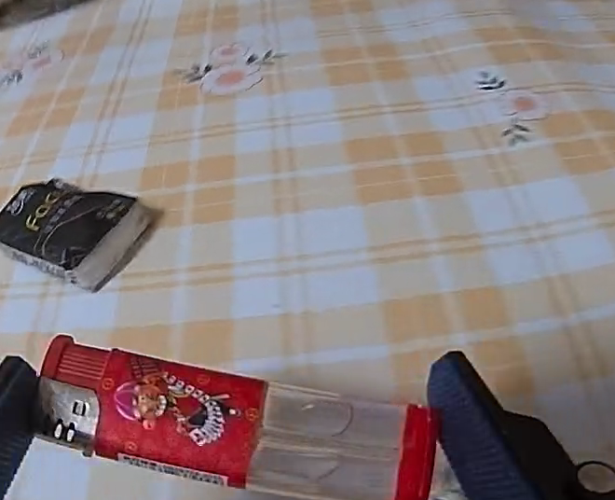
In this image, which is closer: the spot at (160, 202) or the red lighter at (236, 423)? The red lighter at (236, 423).
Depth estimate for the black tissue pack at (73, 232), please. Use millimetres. 232 millimetres.
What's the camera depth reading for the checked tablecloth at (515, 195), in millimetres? 253 millimetres.
